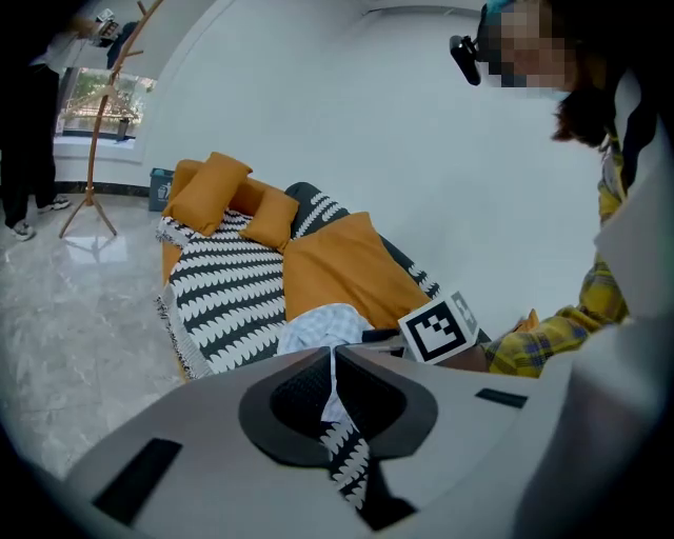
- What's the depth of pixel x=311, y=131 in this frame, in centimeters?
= 87.6
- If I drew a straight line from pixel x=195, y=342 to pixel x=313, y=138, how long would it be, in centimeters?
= 119.4
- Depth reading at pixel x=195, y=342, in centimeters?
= 23.0
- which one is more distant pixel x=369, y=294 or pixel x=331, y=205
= pixel x=331, y=205
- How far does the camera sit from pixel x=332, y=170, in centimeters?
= 79.7
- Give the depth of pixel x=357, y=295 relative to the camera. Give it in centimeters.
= 37.2
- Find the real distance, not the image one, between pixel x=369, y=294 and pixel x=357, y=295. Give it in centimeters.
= 2.8
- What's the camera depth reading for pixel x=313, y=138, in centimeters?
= 86.8
